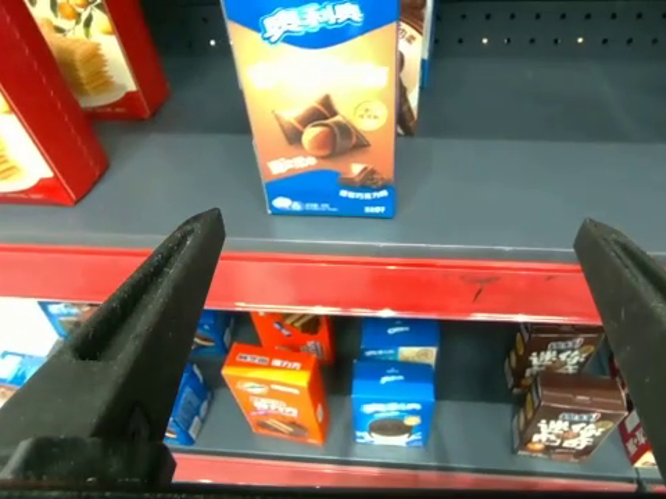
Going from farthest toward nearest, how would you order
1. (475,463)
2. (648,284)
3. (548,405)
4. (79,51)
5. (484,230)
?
(475,463), (548,405), (79,51), (484,230), (648,284)

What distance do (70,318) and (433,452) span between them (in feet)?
1.87

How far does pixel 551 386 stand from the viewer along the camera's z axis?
0.51 meters

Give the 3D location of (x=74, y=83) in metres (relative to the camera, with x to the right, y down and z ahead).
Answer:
(-0.231, -0.148, 0.423)

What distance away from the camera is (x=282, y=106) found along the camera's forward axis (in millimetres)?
267

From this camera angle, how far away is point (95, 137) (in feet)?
1.23

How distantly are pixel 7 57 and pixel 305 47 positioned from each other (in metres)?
0.21

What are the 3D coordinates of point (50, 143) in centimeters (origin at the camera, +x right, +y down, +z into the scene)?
(-20.0, -7.5, 33.6)

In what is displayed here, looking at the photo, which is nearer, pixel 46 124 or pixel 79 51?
pixel 46 124

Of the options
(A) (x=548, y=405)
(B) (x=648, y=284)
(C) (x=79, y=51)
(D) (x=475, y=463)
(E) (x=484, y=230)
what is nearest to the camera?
(B) (x=648, y=284)

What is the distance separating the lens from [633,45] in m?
0.45

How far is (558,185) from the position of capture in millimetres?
326

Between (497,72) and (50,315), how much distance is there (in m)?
0.72

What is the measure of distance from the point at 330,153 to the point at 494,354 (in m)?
0.53

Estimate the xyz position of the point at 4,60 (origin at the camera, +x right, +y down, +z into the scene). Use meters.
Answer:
(-0.209, -0.121, 0.305)

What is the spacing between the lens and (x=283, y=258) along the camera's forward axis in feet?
1.03

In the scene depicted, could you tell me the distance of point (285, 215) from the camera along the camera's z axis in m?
0.33

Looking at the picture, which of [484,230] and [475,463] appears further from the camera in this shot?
[475,463]

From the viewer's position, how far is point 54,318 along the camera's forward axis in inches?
28.46

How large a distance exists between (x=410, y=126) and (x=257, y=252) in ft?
0.55

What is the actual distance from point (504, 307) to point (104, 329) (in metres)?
0.26

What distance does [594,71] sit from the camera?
0.45m
